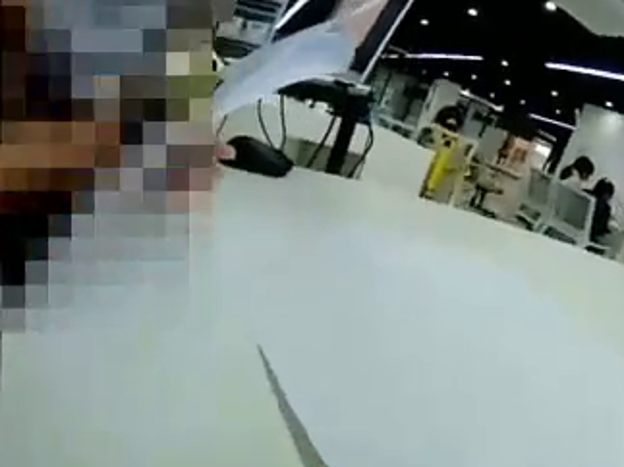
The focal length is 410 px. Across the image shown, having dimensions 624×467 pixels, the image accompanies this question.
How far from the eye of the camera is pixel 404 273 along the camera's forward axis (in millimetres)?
315

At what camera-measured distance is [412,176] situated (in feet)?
6.843

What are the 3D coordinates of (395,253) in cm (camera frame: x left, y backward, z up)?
(-7.2, -35.0, -1.8)

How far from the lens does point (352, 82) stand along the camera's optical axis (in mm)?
678

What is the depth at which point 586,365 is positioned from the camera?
238 millimetres

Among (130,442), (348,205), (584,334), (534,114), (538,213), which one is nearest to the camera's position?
(130,442)

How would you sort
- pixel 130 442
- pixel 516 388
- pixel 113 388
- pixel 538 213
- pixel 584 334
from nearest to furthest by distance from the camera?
pixel 130 442, pixel 113 388, pixel 516 388, pixel 584 334, pixel 538 213

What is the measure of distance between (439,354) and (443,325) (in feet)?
0.126

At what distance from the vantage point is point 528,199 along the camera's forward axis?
138.70 inches

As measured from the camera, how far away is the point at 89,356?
14.6 centimetres

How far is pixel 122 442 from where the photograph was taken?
113 mm

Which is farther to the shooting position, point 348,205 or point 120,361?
point 348,205

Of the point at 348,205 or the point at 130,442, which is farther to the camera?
the point at 348,205

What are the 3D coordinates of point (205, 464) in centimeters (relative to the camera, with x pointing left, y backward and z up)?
(3.9, -11.5, -7.1)

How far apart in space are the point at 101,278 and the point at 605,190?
3343mm

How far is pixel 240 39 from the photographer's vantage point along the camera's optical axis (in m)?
4.153

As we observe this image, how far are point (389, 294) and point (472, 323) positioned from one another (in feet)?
0.203

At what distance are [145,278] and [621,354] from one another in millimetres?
383

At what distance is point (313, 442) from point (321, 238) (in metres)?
0.214

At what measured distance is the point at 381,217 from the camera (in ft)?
1.489

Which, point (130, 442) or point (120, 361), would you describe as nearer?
point (130, 442)

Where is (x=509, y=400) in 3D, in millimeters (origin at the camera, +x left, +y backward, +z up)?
(-101, -182, -87)

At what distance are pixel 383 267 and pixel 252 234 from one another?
10.5 cm
